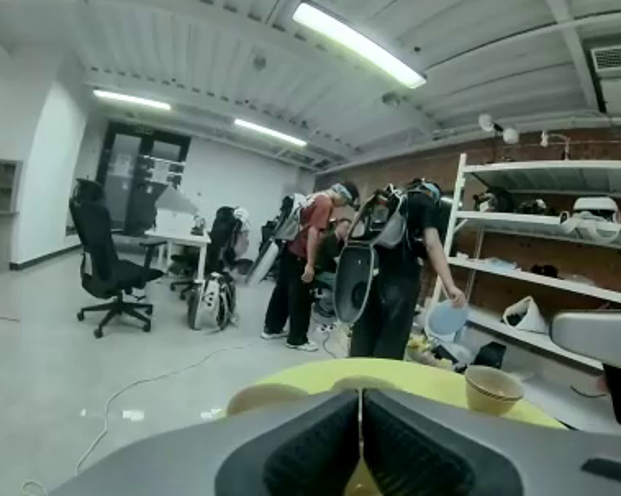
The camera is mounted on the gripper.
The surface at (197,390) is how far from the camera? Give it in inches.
It's roughly 53 in from the lens.
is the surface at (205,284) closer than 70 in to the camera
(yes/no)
No
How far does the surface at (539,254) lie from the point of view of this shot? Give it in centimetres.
Around 176 cm.
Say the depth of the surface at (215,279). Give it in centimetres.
Estimated at 242 cm.
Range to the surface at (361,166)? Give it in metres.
About 4.97 m from the camera.
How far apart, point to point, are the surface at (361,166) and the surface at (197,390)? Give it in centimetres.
Approximately 475 cm.
